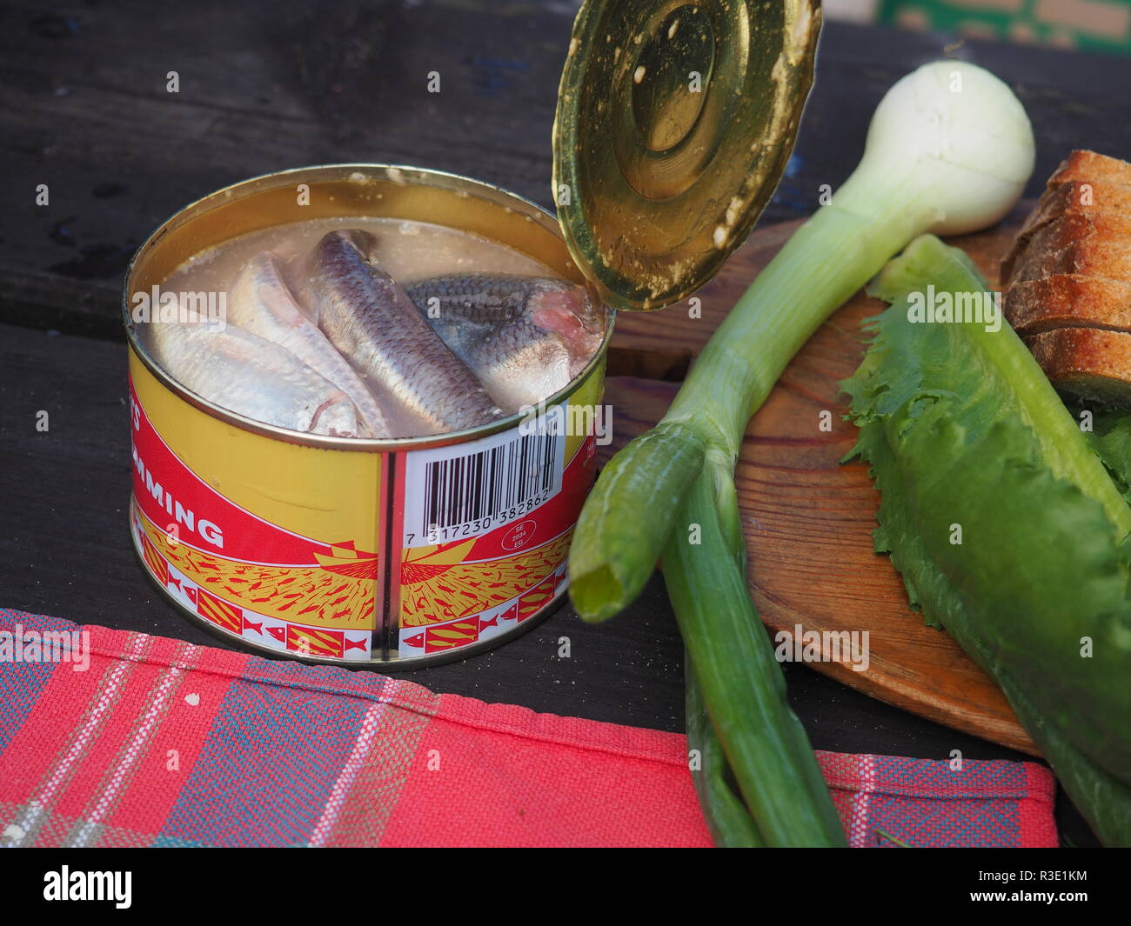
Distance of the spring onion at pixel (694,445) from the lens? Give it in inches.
15.5 in
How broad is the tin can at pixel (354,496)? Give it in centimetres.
9.9 cm
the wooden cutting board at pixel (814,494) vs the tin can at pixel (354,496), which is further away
the wooden cutting board
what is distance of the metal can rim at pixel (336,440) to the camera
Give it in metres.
0.350 m
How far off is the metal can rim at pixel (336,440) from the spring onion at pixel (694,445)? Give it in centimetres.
8.2 cm
